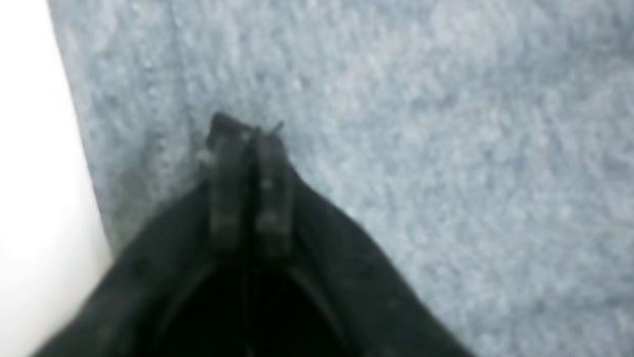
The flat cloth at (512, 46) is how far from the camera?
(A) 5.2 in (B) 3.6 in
(A) 5.2 in

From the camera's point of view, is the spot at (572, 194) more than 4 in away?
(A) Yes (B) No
(A) Yes

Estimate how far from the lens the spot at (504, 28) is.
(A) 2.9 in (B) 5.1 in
(B) 5.1 in

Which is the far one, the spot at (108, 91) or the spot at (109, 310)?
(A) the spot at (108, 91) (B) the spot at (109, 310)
(A) the spot at (108, 91)

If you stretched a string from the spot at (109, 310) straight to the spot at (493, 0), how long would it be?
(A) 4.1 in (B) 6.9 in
(A) 4.1 in

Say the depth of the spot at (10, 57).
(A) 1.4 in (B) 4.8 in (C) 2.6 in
(B) 4.8 in

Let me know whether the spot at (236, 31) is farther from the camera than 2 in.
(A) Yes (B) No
(A) Yes

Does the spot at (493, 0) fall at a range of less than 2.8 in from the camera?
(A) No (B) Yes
(A) No

